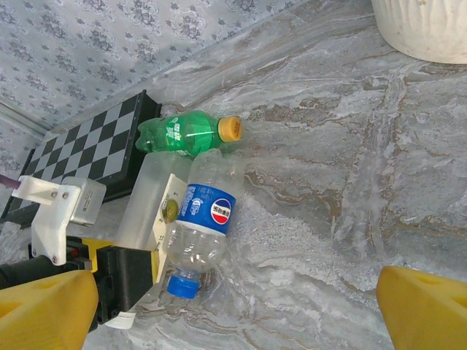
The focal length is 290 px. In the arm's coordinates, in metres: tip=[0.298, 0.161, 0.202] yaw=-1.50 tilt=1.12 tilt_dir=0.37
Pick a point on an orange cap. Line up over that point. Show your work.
Orange cap: at (230, 129)
Going straight down, the gripper lands at: (357, 328)
Offset right in the picture ≈ -0.084 m
Offset up in the picture ≈ 0.212 m
Picture right, in the arm's axes = (cos(yaw), sin(yaw)) = (cos(-1.50), sin(-1.50)) = (0.071, -0.997)
Picture up, in the arm's axes = (-sin(yaw), cos(yaw)) = (0.997, 0.071)
Move = offset right × picture right + offset up × picture up = -0.084 × (0.071, -0.997) + 0.212 × (0.997, 0.071) = (0.205, 0.099) m
Goal = tip + move = (0.298, 0.161) + (0.205, 0.099) = (0.503, 0.260) m
Length of the move = √(0.205² + 0.099²) = 0.228 m
Lined up already (within 0.02 m)? 0.228 ≥ 0.02, so no
